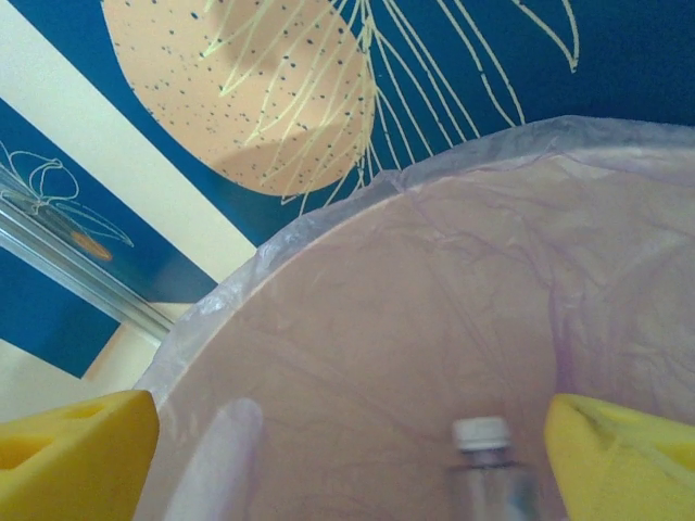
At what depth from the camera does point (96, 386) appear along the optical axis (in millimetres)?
654

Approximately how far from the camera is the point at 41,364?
601 mm

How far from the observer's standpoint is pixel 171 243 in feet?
1.507

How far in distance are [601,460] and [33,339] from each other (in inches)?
28.12

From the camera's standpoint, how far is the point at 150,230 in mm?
454

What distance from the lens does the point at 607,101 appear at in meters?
0.172

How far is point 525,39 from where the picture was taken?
6.51 inches

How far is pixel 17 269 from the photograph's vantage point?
583 mm

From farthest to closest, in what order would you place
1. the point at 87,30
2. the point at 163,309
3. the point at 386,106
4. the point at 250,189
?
the point at 163,309
the point at 250,189
the point at 87,30
the point at 386,106

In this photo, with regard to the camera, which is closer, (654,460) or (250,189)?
(654,460)

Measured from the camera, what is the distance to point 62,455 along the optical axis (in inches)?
2.60

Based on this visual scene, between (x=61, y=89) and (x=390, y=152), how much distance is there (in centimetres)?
25.1

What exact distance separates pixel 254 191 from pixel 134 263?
0.321 meters

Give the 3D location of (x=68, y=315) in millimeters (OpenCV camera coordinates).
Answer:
(-412, 82, 629)

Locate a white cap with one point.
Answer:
(482, 434)

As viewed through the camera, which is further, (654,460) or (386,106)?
(386,106)

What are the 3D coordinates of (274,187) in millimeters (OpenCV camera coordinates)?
(-51, -53, 307)

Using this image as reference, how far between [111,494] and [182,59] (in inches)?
9.14
